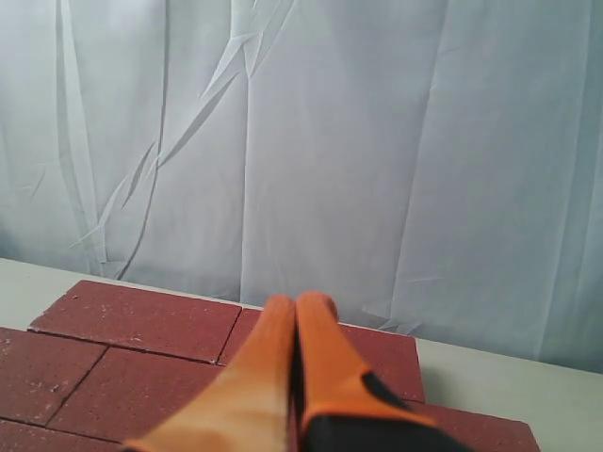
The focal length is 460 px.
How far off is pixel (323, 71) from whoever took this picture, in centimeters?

61.0 centimeters.

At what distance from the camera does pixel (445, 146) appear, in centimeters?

60.9 centimeters.

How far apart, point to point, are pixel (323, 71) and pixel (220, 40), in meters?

0.147 meters.

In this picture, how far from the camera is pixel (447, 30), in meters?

0.563 meters.

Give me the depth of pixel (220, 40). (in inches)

24.7 inches.

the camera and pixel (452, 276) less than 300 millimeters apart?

No.

